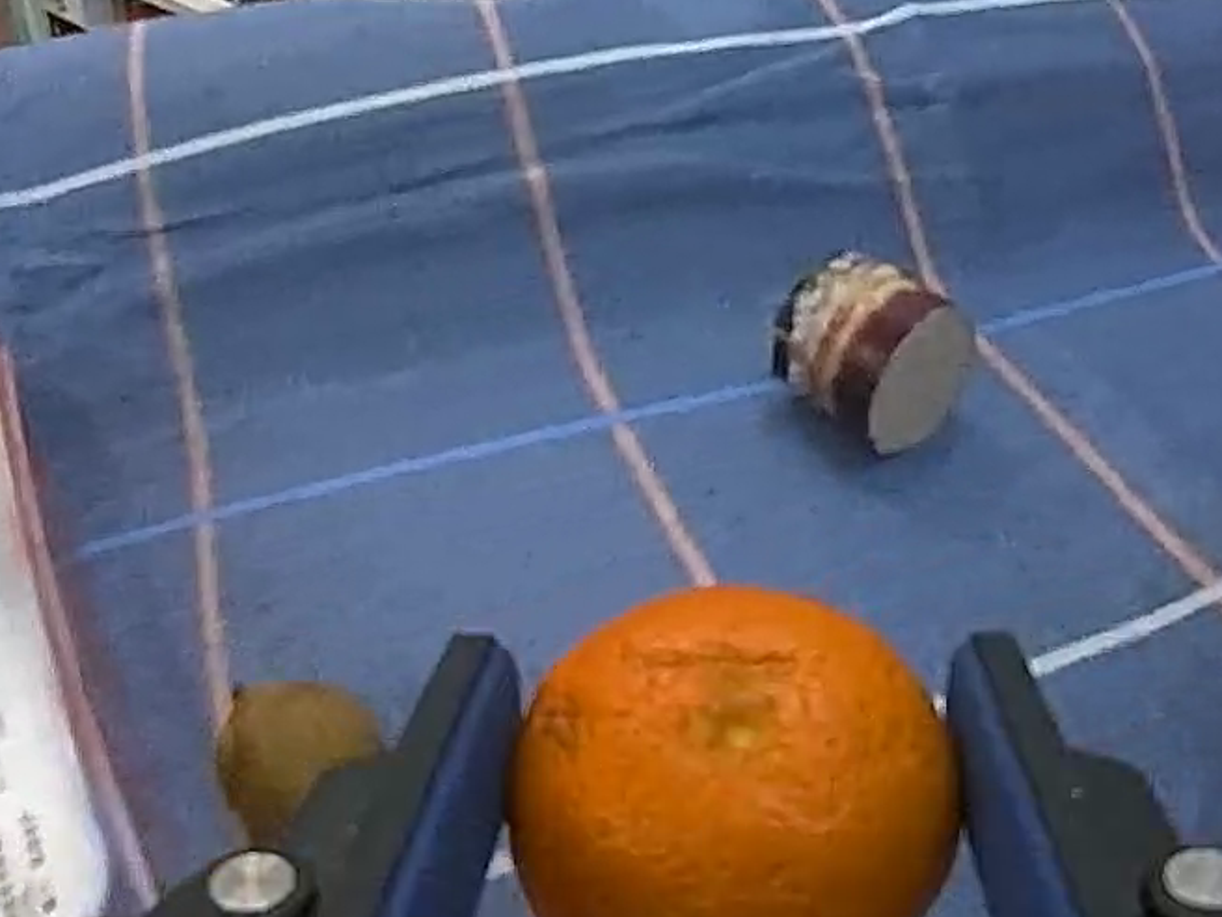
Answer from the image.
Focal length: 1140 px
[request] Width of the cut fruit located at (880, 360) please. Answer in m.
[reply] 0.043
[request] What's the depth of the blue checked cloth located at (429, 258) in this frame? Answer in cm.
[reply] 25.3
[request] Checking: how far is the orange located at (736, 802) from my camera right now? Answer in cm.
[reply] 9.6
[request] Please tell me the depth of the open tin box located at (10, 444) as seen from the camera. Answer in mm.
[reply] 166
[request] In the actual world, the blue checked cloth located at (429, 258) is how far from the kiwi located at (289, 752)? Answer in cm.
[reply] 13.1
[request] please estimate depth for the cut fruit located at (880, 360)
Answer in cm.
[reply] 22.1
